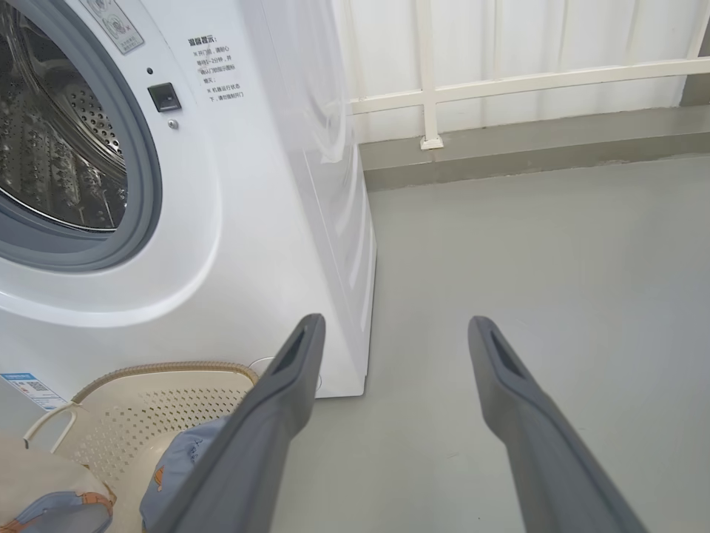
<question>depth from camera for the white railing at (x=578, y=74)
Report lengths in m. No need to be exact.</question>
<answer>approx. 0.93m</answer>
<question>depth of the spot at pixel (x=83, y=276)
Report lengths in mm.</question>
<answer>approx. 464mm</answer>
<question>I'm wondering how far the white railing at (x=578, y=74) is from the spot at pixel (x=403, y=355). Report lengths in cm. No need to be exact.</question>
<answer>approx. 92cm</answer>
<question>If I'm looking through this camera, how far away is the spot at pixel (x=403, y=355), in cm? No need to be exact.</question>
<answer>approx. 61cm</answer>
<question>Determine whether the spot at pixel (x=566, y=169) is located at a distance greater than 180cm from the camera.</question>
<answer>no</answer>
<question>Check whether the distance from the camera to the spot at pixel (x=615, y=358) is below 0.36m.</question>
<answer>no</answer>
